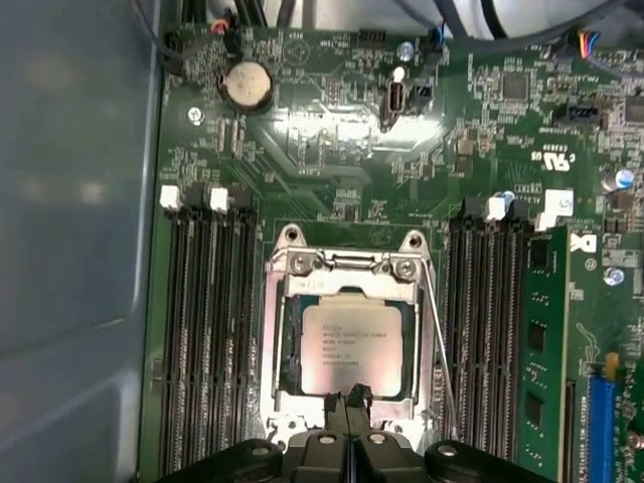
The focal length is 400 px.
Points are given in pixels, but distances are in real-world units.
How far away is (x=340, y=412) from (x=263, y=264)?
0.071 metres

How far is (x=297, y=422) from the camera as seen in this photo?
17.5 centimetres

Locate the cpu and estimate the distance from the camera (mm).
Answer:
(353, 342), 172 mm

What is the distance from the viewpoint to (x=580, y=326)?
0.599 ft

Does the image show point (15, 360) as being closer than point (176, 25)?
Yes

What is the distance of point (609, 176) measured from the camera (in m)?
0.183

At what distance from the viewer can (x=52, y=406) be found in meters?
0.121

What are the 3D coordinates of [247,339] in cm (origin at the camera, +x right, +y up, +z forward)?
(-3.3, -4.1, 17.8)

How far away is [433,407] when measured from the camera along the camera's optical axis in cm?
17.9

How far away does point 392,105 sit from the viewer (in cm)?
17.4

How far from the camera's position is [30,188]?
107 mm

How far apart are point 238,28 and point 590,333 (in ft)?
0.697

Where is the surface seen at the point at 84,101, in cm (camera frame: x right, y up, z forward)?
(-7.8, 4.8, 13.0)

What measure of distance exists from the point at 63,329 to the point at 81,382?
24mm

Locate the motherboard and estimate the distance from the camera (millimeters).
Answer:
(332, 150), 183 millimeters

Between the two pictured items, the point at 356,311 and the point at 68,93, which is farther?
the point at 356,311

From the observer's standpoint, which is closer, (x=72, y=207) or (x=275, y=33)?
(x=72, y=207)

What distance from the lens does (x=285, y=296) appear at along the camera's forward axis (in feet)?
0.582

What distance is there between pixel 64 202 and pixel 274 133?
0.093 meters
